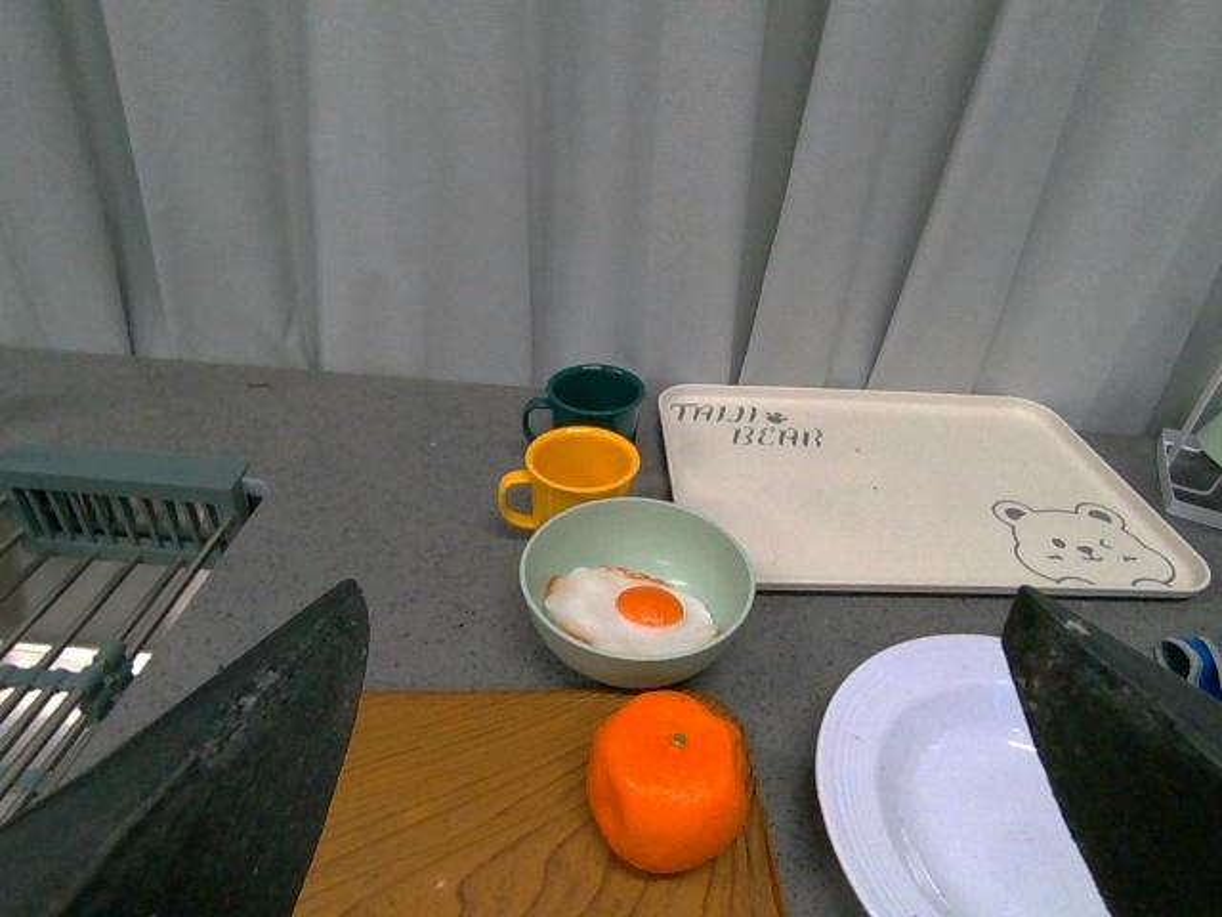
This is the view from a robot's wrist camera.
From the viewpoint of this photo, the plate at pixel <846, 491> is 24.1 inches away.
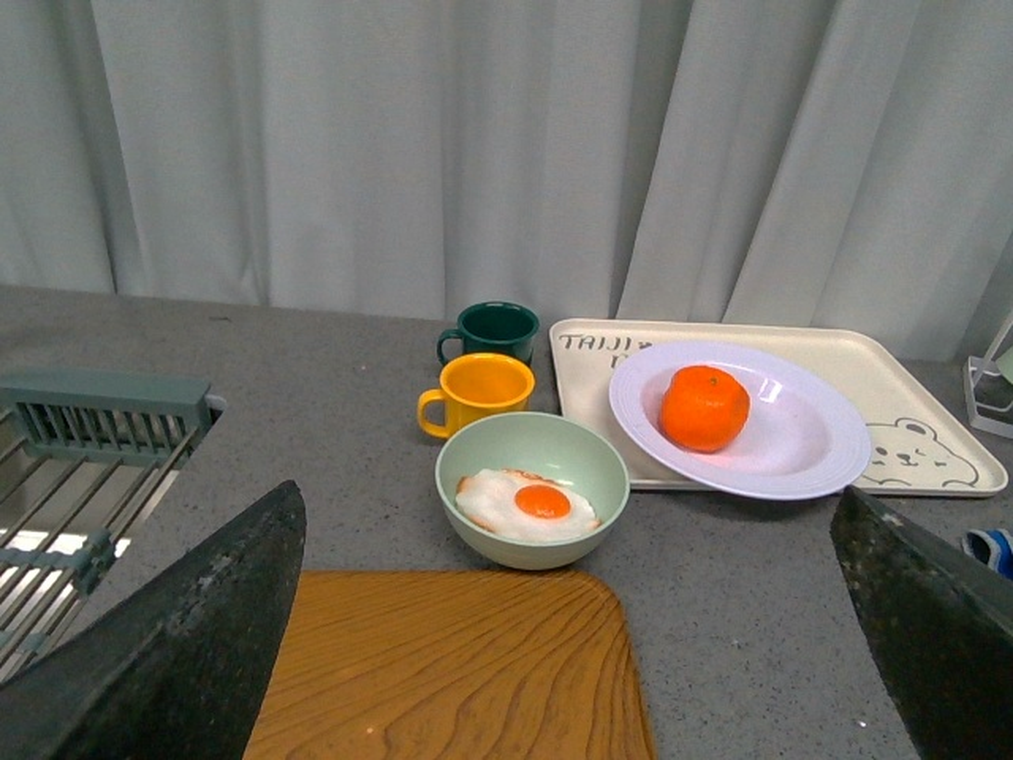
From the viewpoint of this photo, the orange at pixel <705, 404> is 20.6 inches away.
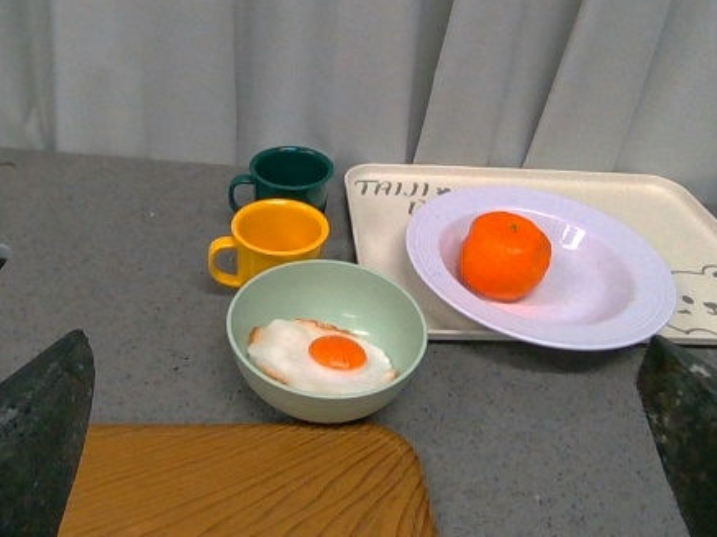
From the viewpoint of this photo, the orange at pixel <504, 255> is 20.7 inches away.
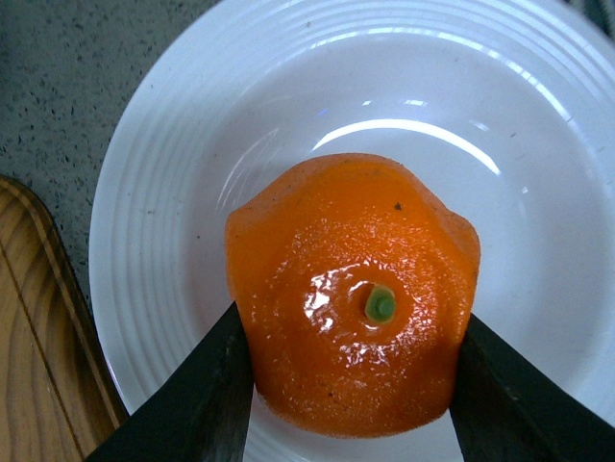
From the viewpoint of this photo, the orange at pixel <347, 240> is 3.2 inches away.
